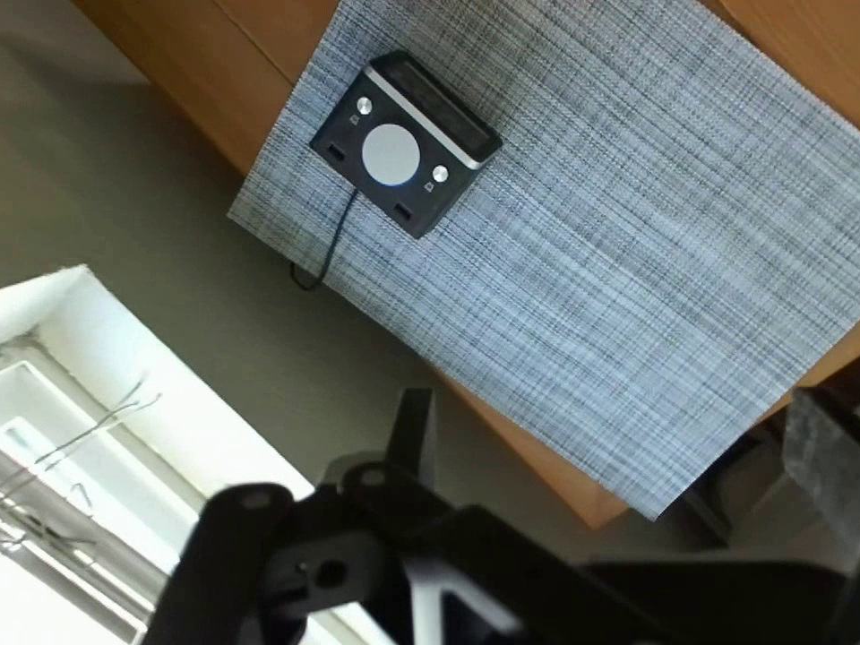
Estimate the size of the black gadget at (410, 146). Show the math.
True span ≈ 10.0 cm
Opposite edges: (347, 90), (462, 191)
Span in the image = sqrt((462 - 347)^2 + (191 - 90)^2) = 153 px
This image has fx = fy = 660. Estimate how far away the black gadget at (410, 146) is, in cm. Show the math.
Depth = focal length * true span / span in the image = 660 * 10.0 / 153 = 43.1 cm
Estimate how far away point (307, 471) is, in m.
0.49
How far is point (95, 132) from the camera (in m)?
0.55
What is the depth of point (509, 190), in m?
0.50
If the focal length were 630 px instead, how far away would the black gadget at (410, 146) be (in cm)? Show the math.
Depth = focal length * true span / span in the image = 630 * 10.0 / 153 = 41.2 cm
